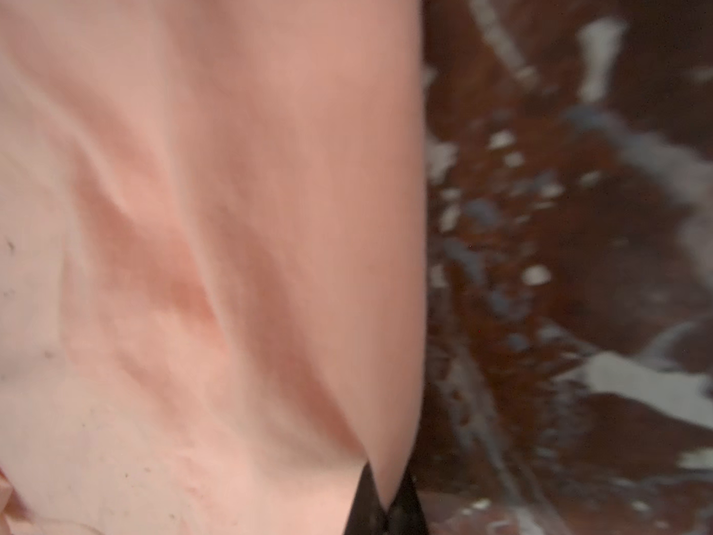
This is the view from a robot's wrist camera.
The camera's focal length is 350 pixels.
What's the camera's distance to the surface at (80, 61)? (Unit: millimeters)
78 millimetres.
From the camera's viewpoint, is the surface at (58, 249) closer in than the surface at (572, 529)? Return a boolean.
False
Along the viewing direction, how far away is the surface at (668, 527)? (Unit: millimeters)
The camera is 73 millimetres from the surface at (668, 527).
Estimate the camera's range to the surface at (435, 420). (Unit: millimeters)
Estimated at 86 millimetres.
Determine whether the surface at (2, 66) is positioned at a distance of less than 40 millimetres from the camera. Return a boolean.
False
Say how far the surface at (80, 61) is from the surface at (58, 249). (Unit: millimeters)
My estimate is 50 millimetres.
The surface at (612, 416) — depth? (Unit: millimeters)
Estimated at 70 millimetres.
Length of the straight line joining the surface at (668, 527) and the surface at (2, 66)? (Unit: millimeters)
Close to 181 millimetres.
